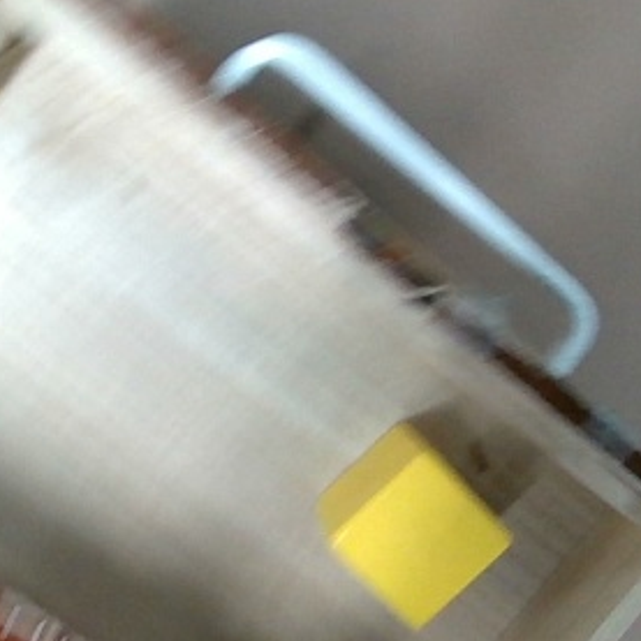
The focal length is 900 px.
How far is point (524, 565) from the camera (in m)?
0.36
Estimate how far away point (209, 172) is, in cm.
32.3
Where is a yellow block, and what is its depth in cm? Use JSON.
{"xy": [406, 524], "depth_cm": 31.8}
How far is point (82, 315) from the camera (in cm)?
32.7
